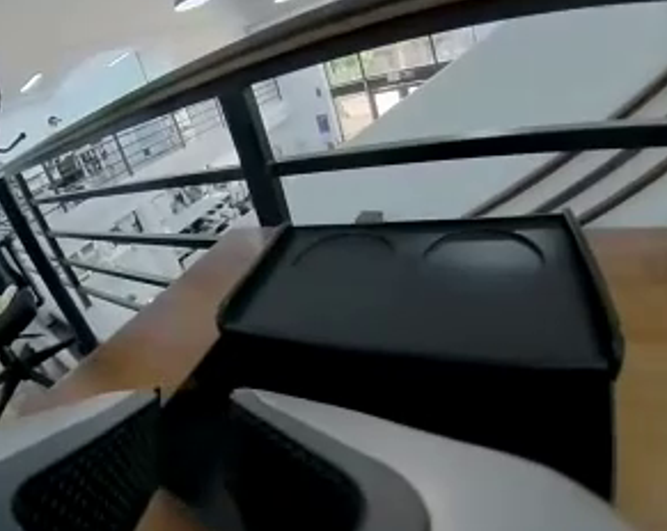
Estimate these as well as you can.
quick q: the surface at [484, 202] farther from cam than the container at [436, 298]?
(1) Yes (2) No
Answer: (1)
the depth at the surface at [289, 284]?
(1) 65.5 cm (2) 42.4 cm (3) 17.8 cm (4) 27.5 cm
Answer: (4)
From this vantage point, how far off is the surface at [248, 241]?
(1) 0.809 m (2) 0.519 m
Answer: (2)
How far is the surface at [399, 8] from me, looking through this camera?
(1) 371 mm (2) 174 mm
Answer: (1)
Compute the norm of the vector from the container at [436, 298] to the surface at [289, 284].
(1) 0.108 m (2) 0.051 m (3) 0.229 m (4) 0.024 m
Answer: (1)
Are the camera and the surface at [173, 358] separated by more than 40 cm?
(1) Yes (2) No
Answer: (2)
